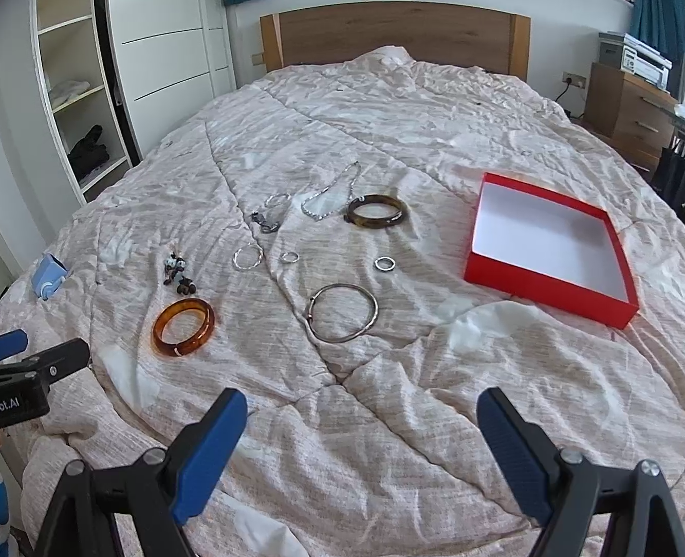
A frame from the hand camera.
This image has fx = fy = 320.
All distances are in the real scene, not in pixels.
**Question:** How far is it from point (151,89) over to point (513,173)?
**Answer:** 150.5 centimetres

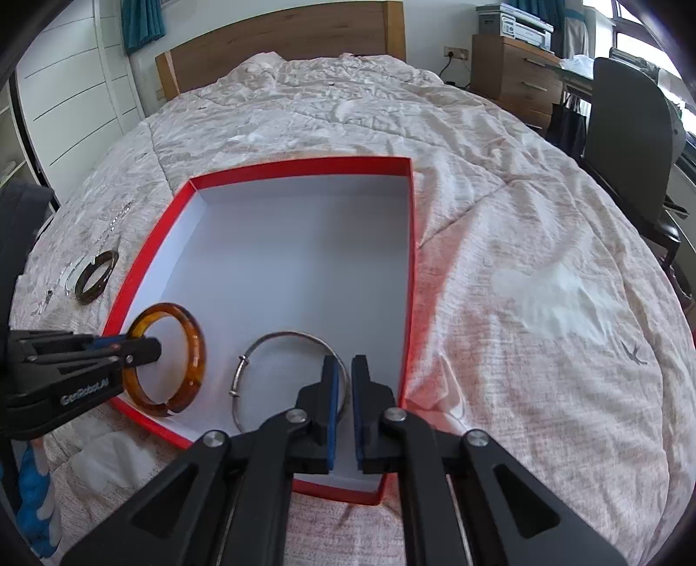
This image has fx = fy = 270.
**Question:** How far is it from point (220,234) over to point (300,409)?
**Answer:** 18.3 centimetres

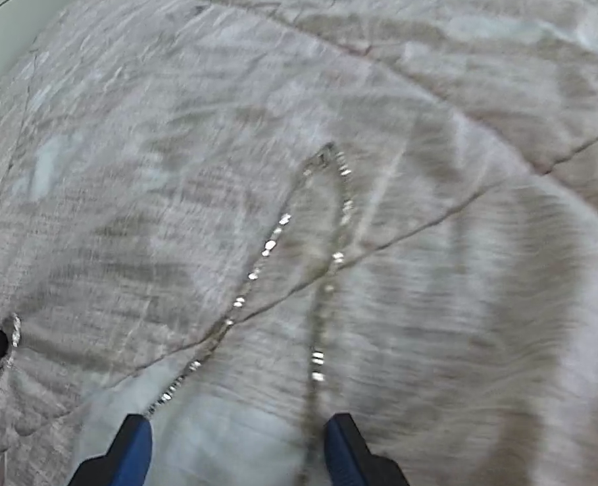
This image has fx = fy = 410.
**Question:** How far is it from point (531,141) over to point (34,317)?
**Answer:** 25.4 centimetres

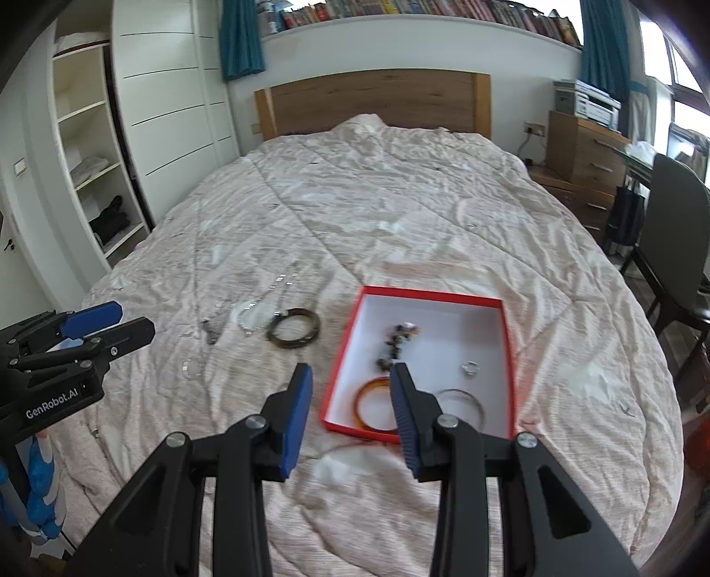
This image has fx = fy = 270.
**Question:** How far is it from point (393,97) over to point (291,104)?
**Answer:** 68.5 centimetres

